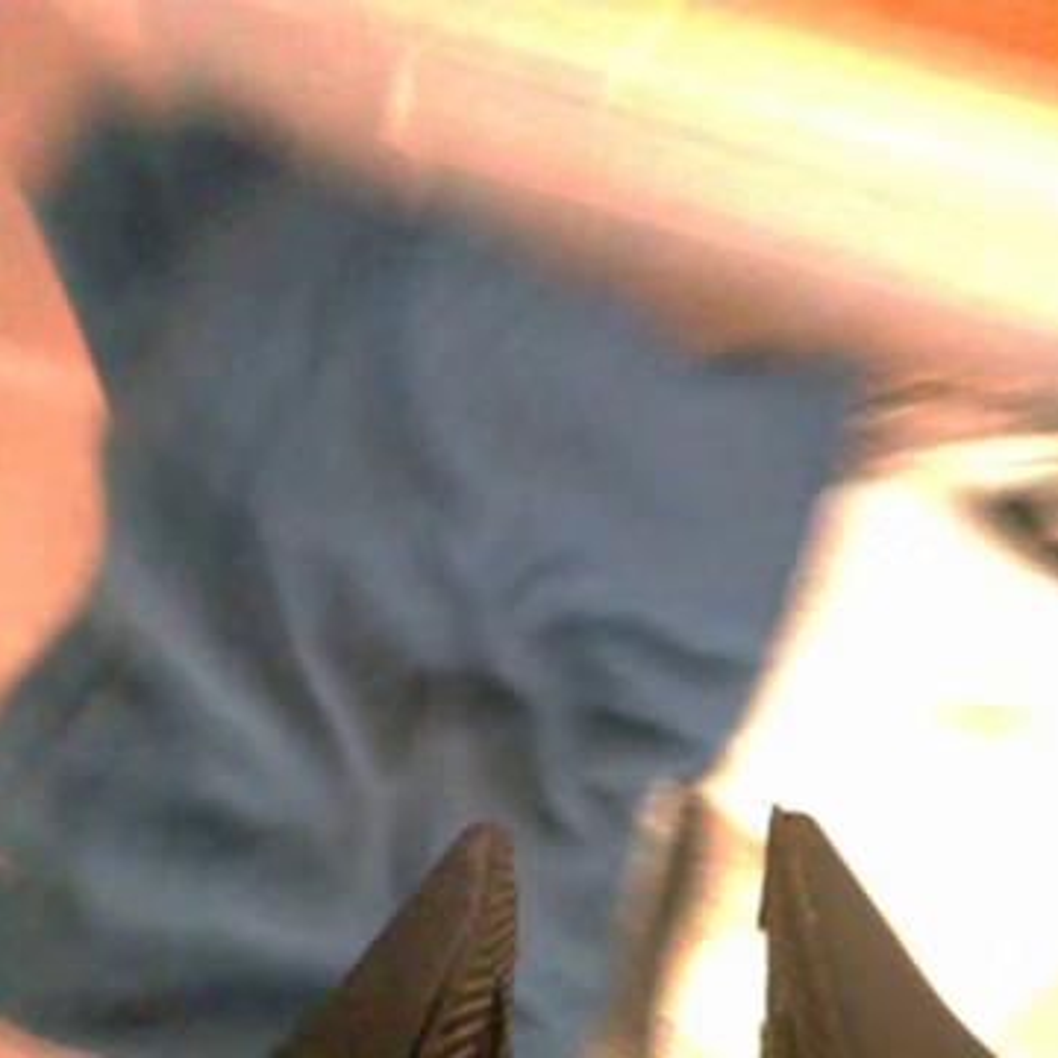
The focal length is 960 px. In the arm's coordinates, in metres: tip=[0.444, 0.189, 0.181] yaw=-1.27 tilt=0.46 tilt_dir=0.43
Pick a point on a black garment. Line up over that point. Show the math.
Black garment: pixel (415, 636)
Spot straight below the gripper: (639, 682)
Error right in the picture ≈ -0.055 m
Error up in the picture ≈ 0.011 m
Picture right, in the arm's axes = (cos(yaw), sin(yaw)) = (cos(-1.27), sin(-1.27)) = (0.296, -0.955)
Picture up, in the arm's axes = (-sin(yaw), cos(yaw)) = (0.955, 0.296)
Move = error right · picture right + error up · picture up = -0.055 · (0.296, -0.955) + 0.011 · (0.955, 0.296) = (-0.006, 0.056) m
Goal = tip + move = (0.444, 0.189) + (-0.006, 0.056) = (0.438, 0.245) m
Length of the move = √((-0.006)² + 0.056²) = 0.056 m
Already lined up (within 0.02 m)? 0.056 ≥ 0.02, so no
